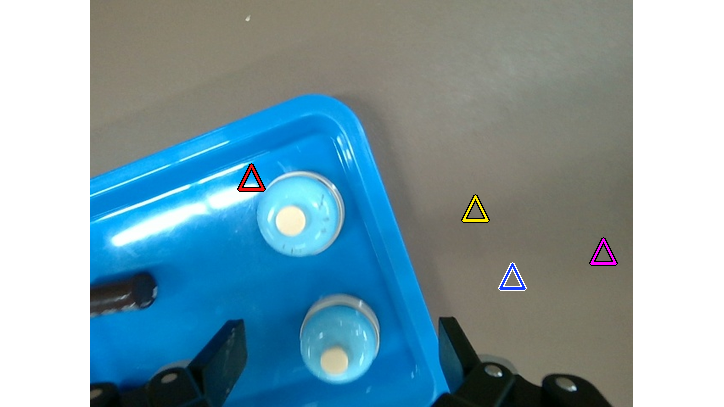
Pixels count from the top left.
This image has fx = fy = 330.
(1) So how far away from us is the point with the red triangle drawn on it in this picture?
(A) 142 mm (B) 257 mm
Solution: B
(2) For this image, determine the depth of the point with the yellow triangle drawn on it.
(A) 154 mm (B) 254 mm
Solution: B
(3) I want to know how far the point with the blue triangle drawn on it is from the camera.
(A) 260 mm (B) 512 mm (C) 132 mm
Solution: A
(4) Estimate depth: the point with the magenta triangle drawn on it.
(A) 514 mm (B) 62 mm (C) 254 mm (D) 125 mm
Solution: C
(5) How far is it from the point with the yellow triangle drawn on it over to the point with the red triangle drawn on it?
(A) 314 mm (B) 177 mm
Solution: B
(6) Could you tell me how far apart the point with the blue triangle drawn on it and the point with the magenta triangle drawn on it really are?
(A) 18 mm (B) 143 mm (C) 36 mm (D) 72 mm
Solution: D
